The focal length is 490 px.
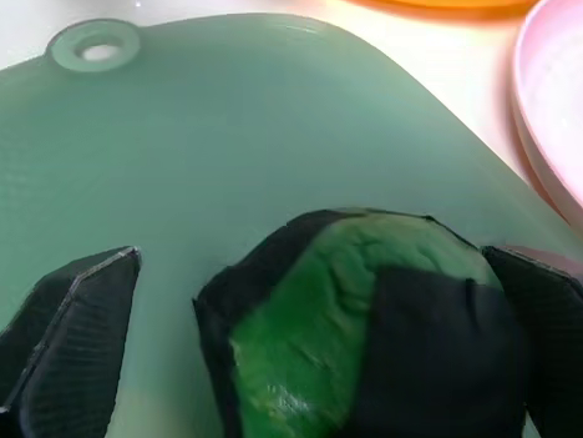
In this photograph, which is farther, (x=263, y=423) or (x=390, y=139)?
(x=390, y=139)

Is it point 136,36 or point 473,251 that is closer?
point 473,251

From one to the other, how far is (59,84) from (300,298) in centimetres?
14.1

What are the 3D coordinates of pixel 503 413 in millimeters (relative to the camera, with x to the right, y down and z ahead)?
(31, 29, 74)

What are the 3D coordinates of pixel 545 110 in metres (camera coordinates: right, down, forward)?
(0.098, -0.042, 0.197)

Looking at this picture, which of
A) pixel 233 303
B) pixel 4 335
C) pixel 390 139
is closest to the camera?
pixel 4 335

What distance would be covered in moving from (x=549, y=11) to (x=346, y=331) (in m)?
0.192

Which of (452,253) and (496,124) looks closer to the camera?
(452,253)

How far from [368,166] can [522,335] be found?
8.6cm

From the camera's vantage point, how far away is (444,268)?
0.260 ft

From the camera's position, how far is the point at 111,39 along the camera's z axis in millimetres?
193

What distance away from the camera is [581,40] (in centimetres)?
21.9

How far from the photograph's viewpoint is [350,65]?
0.185 m

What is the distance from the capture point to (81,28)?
0.197m

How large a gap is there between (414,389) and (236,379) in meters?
0.028

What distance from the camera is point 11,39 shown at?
0.670 feet

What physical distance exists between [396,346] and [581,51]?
200mm

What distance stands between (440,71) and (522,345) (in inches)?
6.14

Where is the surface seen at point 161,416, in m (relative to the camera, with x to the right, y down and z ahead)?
(-0.024, 0.036, 0.089)

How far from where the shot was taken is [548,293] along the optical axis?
79mm

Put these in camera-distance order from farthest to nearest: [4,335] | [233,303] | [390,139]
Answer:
[390,139] → [233,303] → [4,335]

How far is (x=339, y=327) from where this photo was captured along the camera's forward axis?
75 millimetres

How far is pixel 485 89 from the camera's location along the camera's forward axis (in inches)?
8.02
